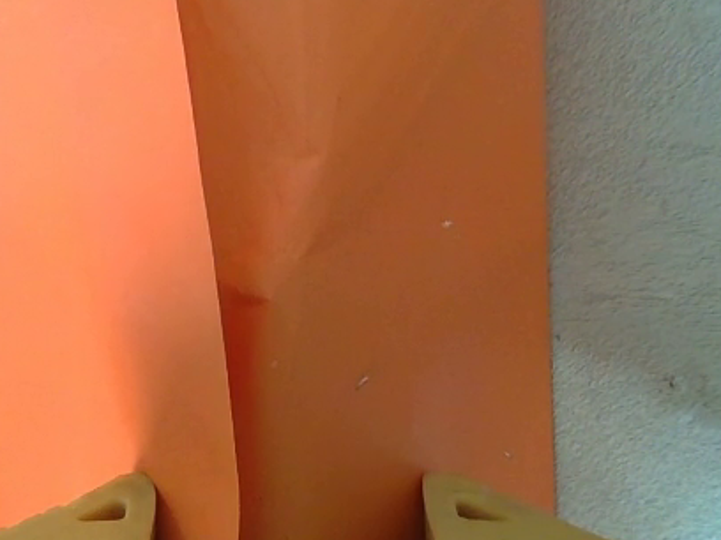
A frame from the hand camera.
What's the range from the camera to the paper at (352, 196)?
The camera is separated from the paper at (352, 196) by 77 mm.
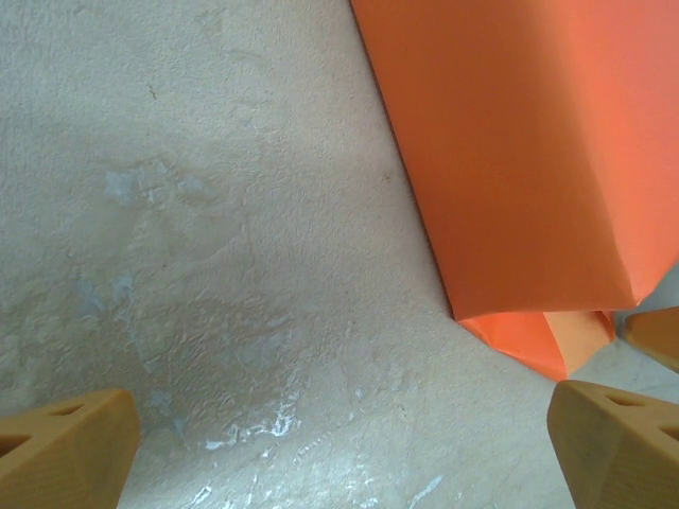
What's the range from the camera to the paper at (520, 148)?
The camera is separated from the paper at (520, 148) by 123 mm.
